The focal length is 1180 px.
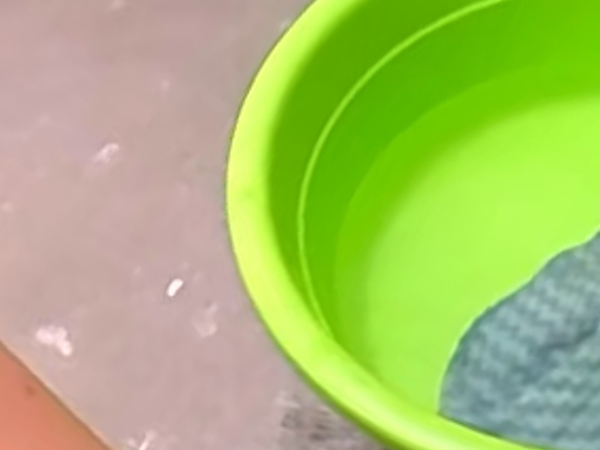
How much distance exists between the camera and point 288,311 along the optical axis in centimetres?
58.0

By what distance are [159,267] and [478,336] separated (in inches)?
34.18

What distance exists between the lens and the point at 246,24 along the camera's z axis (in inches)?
67.99

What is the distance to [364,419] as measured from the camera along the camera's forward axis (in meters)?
0.55

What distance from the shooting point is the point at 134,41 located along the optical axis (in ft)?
5.83

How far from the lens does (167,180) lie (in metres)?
1.60

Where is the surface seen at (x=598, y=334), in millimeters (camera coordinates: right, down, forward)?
(174, 65, 679)

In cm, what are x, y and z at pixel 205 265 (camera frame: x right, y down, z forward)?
(-11.3, 4.8, 149.0)

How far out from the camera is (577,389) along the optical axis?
26.43 inches

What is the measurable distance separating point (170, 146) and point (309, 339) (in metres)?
1.08

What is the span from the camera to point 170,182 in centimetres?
159.2

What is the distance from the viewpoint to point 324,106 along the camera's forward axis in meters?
0.76

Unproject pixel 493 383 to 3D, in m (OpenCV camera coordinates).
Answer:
(0.114, 0.093, 0.696)

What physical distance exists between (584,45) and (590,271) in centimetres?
17.1

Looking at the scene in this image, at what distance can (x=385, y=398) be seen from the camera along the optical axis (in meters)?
0.55
